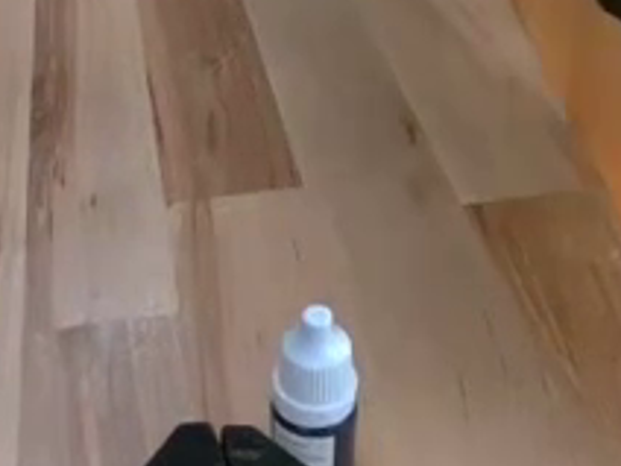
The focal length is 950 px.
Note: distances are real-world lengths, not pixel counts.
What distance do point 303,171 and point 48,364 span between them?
108 mm

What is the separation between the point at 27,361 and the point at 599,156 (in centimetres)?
18.0

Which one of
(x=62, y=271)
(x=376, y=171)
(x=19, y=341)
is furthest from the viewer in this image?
(x=376, y=171)

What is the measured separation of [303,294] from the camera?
0.268 metres

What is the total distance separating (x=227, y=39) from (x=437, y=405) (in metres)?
0.195

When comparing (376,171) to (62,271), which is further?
(376,171)

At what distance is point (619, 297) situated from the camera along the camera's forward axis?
10.57 inches

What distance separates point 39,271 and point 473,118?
15.2cm

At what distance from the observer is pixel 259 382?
24.3cm

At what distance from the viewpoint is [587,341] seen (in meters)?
0.256

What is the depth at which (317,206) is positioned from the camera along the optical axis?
0.981 feet

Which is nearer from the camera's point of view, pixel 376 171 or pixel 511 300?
pixel 511 300

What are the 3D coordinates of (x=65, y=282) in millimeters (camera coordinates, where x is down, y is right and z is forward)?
(14, -71, 271)

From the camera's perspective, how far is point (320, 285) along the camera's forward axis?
0.271 metres

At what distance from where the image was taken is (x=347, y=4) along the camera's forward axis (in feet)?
1.313

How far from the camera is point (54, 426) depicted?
9.05 inches

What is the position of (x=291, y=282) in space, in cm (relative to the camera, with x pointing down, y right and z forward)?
(1.4, -0.6, 27.2)

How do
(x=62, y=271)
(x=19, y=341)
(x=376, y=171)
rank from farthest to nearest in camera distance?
(x=376, y=171), (x=62, y=271), (x=19, y=341)

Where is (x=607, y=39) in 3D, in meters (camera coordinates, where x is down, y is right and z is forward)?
(-0.052, 0.079, 0.287)

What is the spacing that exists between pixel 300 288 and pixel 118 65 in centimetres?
14.4

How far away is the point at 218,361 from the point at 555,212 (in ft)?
0.366

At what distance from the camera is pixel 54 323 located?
0.847 ft
